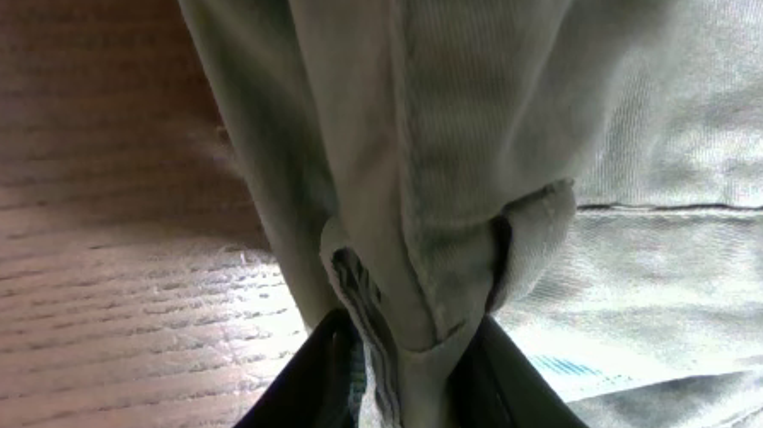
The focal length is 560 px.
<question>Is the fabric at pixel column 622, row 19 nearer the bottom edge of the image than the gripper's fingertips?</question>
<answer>No.</answer>
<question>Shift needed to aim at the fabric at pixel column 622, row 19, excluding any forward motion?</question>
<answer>Shift 36 mm to the right and 50 mm up.</answer>
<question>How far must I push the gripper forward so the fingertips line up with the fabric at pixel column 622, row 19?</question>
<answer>Roughly 21 mm ahead of the tips.</answer>
